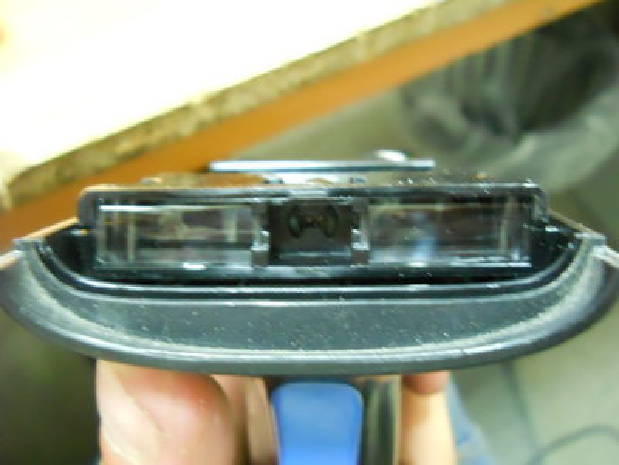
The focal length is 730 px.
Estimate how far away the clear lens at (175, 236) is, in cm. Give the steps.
Edges: (95, 234), (256, 234)
Real size ≈ 2.5 cm
Size in the image = 256 - 95 = 161 px
Depth = focal length * real size / size in the image = 730 * 2.5 / 161 = 11.3 cm
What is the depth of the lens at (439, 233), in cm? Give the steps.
Edges: (369, 234), (527, 233)
Real size ≈ 2.5 cm
Size in the image = sqrt((527 - 369)^2 + (234 - 233)^2) = 158 px
Depth = focal length * real size / size in the image = 730 * 2.5 / 158 = 11.6 cm
